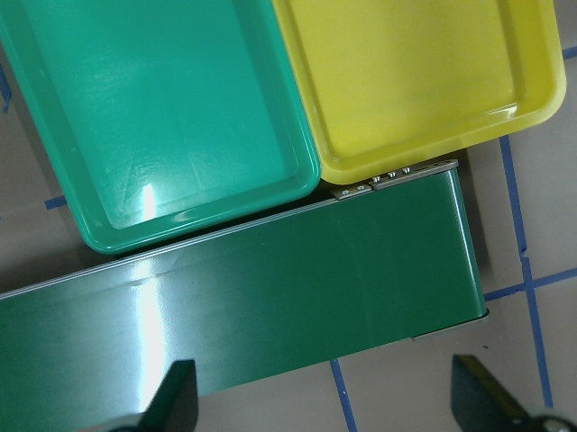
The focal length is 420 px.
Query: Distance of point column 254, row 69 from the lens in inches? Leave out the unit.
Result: 16.4
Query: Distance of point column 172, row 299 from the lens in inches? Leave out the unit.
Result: 15.6
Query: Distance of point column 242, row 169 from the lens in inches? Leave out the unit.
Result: 17.1
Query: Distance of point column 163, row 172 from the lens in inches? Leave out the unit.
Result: 17.2
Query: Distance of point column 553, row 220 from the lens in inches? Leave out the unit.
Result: 18.2
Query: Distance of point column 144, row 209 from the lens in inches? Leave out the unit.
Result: 17.4
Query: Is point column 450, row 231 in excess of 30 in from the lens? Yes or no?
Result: No.
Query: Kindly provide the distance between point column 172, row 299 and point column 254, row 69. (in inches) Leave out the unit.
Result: 9.4
